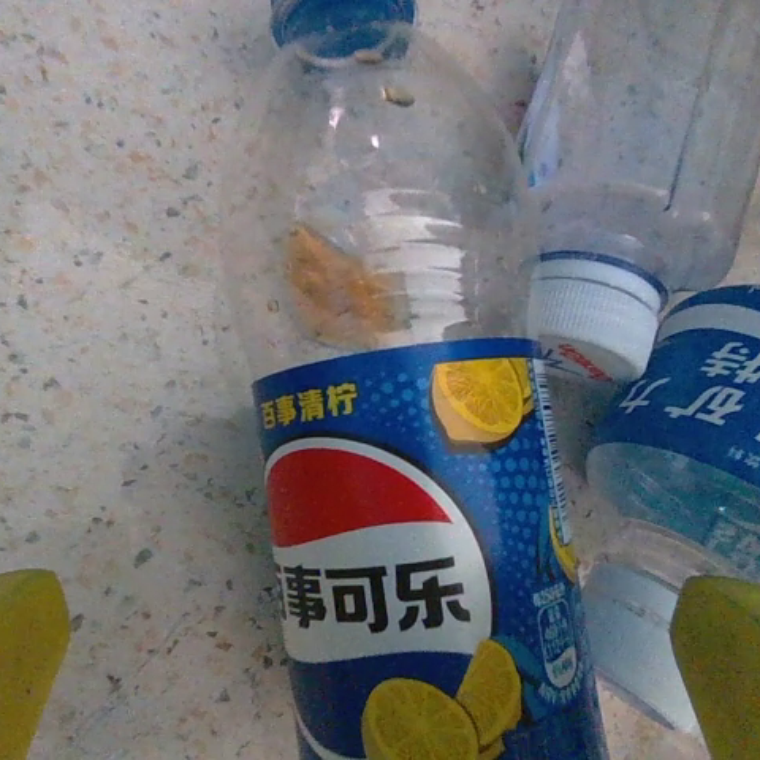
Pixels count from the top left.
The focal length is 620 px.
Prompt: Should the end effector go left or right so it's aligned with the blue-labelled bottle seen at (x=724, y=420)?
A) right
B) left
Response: A

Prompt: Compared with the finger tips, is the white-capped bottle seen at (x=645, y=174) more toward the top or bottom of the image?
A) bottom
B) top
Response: B

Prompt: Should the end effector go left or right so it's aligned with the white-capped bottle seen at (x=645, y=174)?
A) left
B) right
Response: B

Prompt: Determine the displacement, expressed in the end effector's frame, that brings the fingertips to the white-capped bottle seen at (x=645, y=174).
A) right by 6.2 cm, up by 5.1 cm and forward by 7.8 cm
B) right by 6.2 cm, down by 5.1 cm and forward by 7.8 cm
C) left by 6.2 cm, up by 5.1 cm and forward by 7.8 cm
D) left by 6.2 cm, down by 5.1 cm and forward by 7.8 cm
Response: A

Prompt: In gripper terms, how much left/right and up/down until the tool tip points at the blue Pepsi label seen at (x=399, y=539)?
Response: Right by 0.5 cm and up by 0.6 cm

